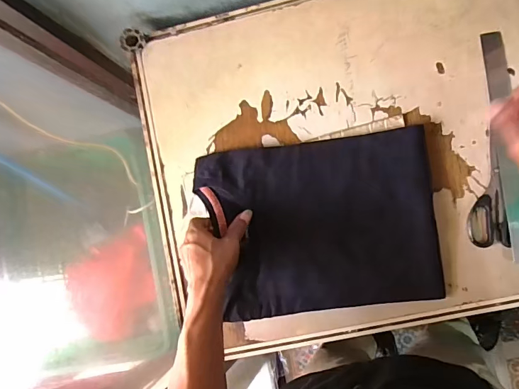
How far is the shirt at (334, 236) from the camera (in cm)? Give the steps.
Opposite edges: (192, 191), (428, 159)
Physical size ≈ 32.9 cm
Size in the image = √((428 - 192)² + (191 - 159)²) = 238 px
Focal length ≈ 400 px
Distance = focal length · physical size / size in the image = 400 · 32.9 / 238 = 55.3 cm
